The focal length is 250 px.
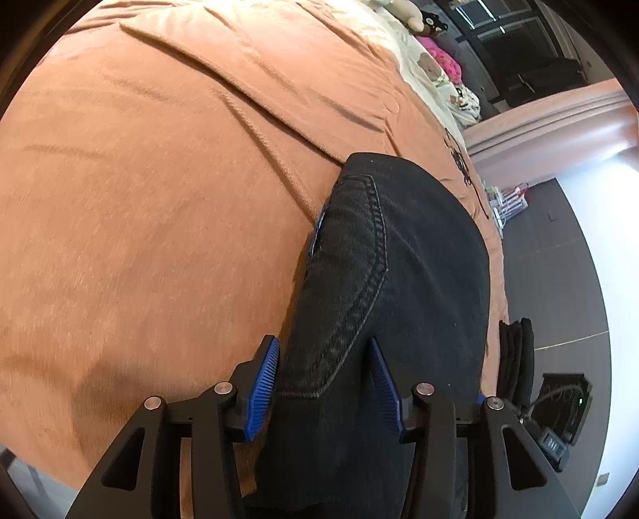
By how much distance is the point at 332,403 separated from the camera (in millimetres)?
99

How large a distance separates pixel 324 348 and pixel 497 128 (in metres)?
1.713

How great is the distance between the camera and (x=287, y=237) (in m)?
0.163

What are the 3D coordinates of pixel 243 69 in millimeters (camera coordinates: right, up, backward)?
(-77, 204, -171)

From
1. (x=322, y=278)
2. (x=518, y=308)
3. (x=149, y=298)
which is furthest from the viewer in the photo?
(x=518, y=308)

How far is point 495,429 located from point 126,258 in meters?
0.161

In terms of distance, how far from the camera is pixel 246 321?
0.421 ft

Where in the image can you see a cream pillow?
(414, 56)

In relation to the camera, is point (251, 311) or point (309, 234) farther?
point (309, 234)

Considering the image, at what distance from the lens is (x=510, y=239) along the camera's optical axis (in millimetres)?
1388

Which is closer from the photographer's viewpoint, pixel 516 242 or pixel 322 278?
pixel 322 278

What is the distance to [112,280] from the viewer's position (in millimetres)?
84

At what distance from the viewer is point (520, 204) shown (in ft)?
4.257

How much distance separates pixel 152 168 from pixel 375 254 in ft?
0.455

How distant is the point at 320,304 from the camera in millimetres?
120

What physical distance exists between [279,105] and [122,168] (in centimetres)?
15.4

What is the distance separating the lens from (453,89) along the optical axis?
3.405ft

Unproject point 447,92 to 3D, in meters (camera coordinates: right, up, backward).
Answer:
(0.781, 1.129, -1.051)

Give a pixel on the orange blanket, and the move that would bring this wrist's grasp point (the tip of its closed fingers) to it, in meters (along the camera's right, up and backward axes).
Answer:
(160, 200), offset (-0.087, 0.075, 0.022)
